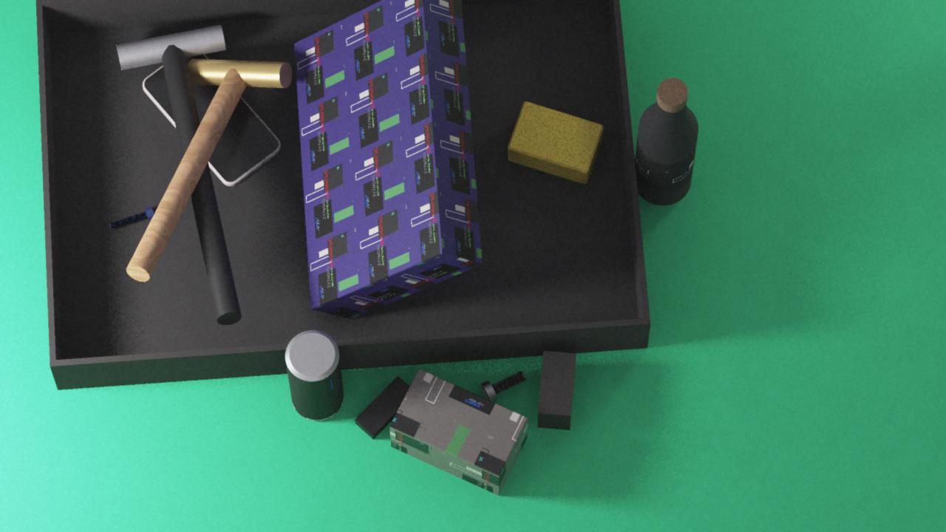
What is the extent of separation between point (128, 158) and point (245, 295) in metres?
0.20

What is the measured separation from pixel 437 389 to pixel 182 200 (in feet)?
1.05

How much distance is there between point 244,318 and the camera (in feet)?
12.81

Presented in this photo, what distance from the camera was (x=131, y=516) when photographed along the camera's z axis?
3.84 metres

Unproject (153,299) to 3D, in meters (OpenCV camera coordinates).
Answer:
(-0.326, 0.034, 3.913)

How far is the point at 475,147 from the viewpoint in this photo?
397.0cm

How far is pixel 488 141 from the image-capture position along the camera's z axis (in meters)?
3.97

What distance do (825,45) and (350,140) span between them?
522mm

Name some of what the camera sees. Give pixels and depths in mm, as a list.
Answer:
- block (383, 408): 3861 mm
- hammer (202, 146): 3881 mm

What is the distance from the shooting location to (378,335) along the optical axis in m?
3.90

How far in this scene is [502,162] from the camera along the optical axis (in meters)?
3.96

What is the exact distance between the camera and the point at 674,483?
151.46 inches

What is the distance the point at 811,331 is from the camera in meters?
3.90

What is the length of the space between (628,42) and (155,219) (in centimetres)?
54.9

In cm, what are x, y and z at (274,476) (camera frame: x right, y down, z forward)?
(-19.9, 21.2, 385.0)
